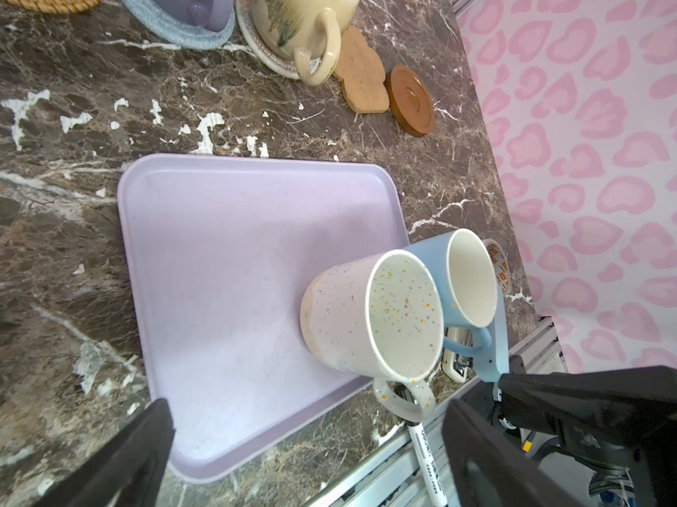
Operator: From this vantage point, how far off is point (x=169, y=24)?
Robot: 23.1 cm.
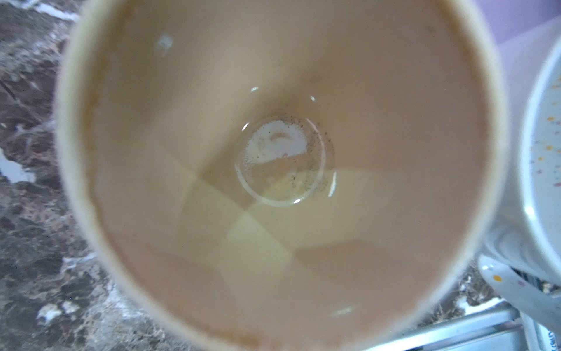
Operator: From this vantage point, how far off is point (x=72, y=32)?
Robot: 13.3 cm.
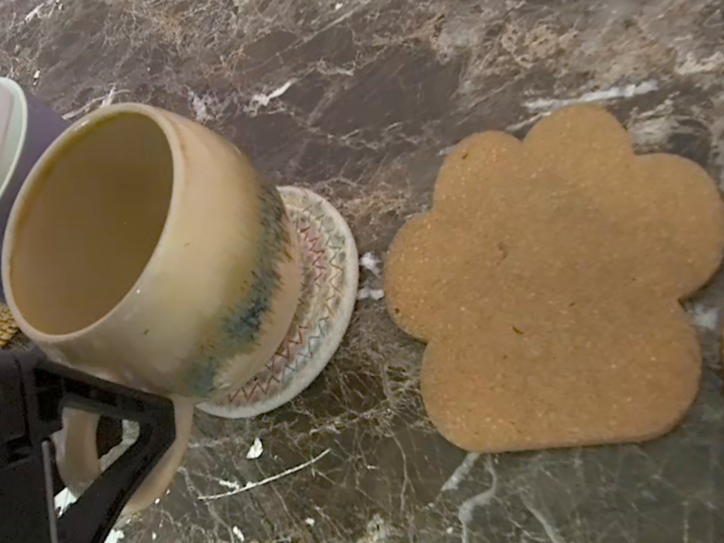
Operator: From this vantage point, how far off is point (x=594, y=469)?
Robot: 20.3 cm.
